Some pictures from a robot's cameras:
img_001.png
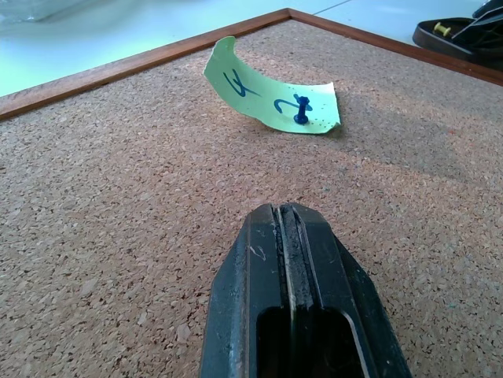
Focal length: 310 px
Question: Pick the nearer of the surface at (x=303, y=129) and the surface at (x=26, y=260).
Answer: surface at (x=26, y=260)

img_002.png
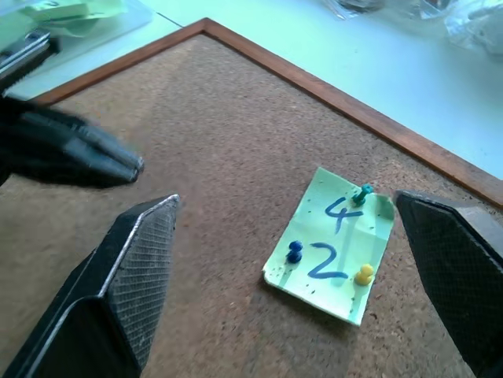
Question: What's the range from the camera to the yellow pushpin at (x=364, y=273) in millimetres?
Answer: 151

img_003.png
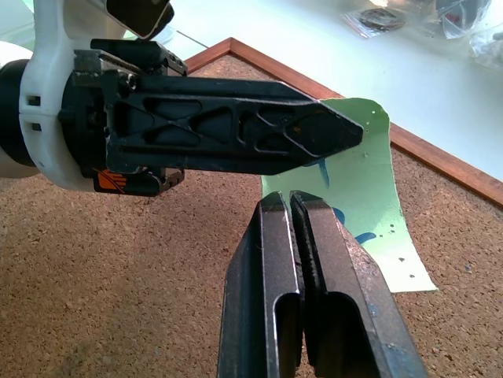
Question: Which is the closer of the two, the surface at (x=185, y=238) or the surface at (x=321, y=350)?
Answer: surface at (x=321, y=350)

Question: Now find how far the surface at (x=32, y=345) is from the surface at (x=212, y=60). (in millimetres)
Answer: 257

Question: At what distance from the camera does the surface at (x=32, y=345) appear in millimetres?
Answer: 153

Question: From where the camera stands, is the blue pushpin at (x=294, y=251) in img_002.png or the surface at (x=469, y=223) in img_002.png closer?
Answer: surface at (x=469, y=223) in img_002.png

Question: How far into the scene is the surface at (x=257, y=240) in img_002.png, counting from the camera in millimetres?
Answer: 170

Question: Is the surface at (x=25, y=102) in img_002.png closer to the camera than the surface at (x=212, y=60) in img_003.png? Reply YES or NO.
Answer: YES

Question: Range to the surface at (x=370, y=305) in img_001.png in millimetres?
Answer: 62

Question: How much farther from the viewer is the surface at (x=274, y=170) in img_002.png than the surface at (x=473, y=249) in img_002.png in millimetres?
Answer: 131

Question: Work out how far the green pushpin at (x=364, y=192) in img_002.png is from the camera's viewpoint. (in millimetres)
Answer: 174

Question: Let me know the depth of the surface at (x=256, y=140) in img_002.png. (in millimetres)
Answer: 213

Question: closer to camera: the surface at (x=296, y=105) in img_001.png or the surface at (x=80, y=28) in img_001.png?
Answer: surface at (x=296, y=105) in img_001.png

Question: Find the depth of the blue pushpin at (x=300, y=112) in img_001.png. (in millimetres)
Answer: 160

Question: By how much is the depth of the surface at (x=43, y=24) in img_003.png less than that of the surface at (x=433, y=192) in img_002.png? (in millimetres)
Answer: 77

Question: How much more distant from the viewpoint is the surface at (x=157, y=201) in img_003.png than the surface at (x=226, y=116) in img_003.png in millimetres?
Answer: 102

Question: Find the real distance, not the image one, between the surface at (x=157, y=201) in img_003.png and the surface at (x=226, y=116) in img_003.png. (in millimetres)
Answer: 118

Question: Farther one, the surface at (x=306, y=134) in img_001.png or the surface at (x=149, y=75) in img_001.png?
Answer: surface at (x=149, y=75) in img_001.png

